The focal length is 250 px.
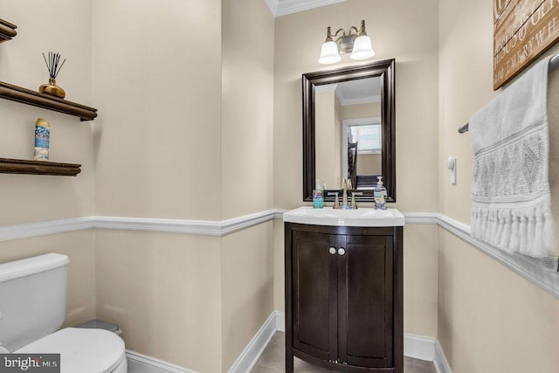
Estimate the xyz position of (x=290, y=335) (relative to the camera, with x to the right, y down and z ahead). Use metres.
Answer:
(0.07, 0.90, 1.52)

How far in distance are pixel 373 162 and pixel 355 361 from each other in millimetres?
1252

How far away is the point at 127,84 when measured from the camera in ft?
5.19

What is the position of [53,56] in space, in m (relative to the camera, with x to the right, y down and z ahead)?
(-1.32, -0.76, 1.45)

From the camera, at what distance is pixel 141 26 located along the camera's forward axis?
60.6 inches

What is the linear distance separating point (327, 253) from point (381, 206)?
1.88 ft

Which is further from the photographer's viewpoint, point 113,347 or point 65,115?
point 65,115

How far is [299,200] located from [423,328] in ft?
4.05

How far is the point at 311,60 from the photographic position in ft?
6.40

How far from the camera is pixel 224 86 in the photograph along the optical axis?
4.55ft

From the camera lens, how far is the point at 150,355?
5.01 ft

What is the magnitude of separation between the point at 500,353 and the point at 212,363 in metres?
1.31

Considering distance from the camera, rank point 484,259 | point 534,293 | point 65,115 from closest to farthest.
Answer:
point 534,293, point 484,259, point 65,115

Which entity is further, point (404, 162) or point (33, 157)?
point (404, 162)

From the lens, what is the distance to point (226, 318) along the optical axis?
1.40 m

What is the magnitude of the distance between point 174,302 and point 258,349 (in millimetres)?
730

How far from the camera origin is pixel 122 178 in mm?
1604

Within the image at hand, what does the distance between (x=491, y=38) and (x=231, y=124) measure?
1.22 m

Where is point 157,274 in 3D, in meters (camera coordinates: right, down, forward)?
(-0.73, 0.53, 1.50)

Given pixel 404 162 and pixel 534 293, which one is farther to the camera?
pixel 404 162

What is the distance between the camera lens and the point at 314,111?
6.39ft

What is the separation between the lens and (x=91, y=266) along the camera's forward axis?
5.49 feet

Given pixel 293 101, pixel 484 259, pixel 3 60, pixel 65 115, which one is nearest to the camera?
pixel 484 259
